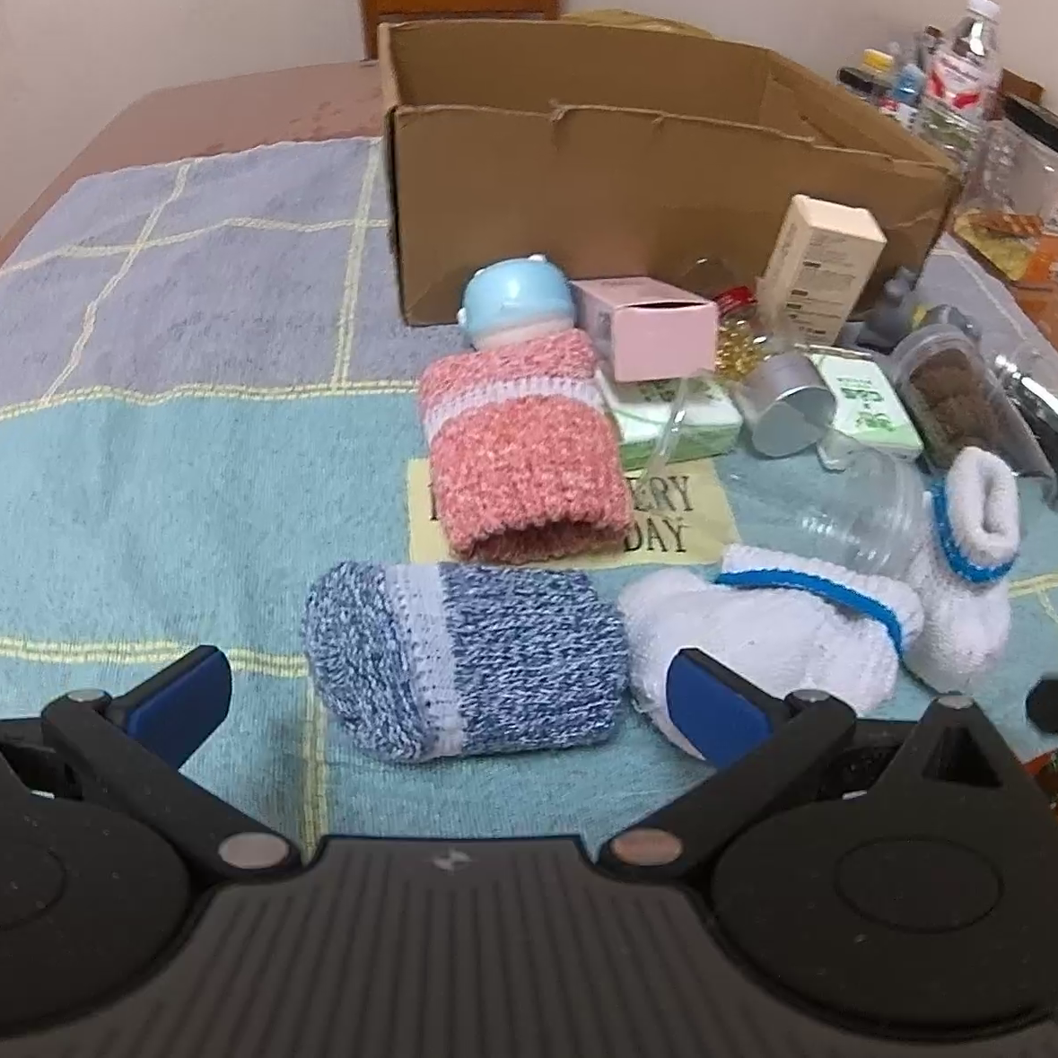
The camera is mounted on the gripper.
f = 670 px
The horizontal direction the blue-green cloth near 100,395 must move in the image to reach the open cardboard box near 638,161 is right.
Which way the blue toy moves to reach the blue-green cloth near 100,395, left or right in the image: left.
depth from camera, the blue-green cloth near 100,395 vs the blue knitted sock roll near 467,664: farther
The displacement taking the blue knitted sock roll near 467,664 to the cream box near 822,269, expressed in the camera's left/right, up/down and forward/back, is 16.1 centimetres right, 14.1 centimetres up and 9.6 centimetres forward.
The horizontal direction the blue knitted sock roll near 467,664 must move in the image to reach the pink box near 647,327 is right.
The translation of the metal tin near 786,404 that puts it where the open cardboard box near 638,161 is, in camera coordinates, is 5.0 centimetres left, 10.0 centimetres up and 1.1 centimetres forward.
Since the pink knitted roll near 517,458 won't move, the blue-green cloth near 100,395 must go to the right in the image to meet it.
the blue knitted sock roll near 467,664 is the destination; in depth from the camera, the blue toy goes closer
